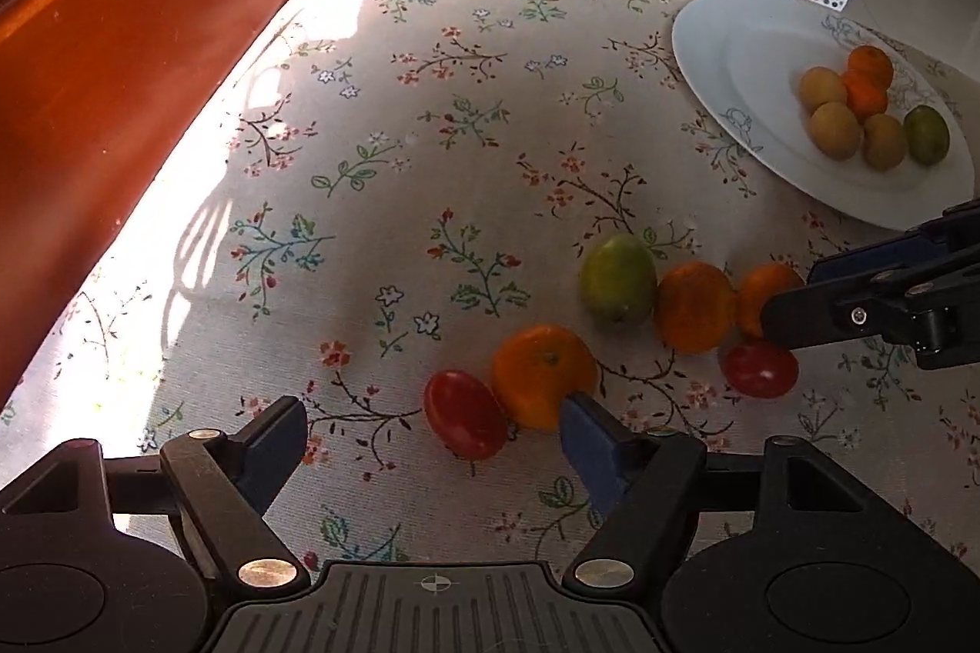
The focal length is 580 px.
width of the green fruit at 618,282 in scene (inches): 1
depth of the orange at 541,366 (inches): 7
